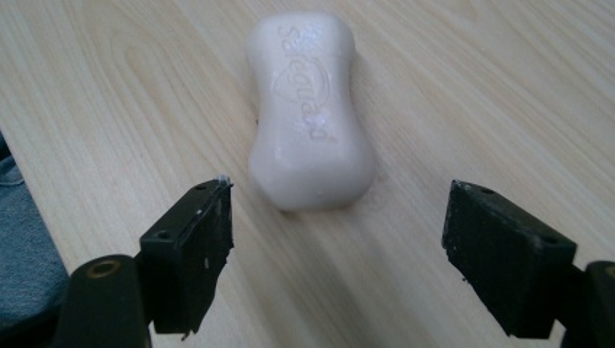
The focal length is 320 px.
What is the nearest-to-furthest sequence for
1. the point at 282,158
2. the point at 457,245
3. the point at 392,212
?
the point at 457,245
the point at 282,158
the point at 392,212

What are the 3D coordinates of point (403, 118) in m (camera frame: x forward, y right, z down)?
(0.157, 0.048, -0.028)

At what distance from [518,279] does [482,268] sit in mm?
12

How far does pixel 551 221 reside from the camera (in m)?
0.141

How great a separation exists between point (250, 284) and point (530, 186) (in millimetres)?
135

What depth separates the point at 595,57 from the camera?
0.165 meters

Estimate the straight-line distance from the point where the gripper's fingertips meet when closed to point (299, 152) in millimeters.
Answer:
20

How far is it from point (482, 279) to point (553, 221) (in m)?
0.092

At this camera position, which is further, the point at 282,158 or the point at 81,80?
the point at 81,80

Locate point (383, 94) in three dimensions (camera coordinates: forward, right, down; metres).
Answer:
(0.160, 0.039, -0.040)

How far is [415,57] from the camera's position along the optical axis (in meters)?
0.166

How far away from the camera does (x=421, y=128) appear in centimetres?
15.5

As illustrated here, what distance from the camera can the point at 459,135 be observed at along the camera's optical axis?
153 mm

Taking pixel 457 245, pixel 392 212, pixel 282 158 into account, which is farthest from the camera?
pixel 392 212

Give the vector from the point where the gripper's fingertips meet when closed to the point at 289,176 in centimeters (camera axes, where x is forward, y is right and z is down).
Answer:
(0.6, -1.5, -0.6)

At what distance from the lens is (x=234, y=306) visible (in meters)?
0.130

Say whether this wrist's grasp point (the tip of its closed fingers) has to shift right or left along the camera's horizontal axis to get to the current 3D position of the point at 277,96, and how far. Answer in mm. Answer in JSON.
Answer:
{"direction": "left", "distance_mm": 20}

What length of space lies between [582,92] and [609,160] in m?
0.037

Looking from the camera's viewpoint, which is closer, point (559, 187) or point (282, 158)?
point (282, 158)

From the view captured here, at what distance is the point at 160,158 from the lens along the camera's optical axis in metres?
0.149

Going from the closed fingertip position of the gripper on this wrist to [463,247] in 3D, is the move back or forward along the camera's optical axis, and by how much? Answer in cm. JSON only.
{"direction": "back", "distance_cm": 2.6}

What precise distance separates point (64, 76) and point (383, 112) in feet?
0.539

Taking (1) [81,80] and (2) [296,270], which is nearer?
(2) [296,270]

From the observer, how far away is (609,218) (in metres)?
0.141

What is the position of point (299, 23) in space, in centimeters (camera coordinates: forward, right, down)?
(13.6, -0.3, -6.5)

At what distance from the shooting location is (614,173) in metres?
0.146

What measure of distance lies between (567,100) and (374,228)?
4.70 inches
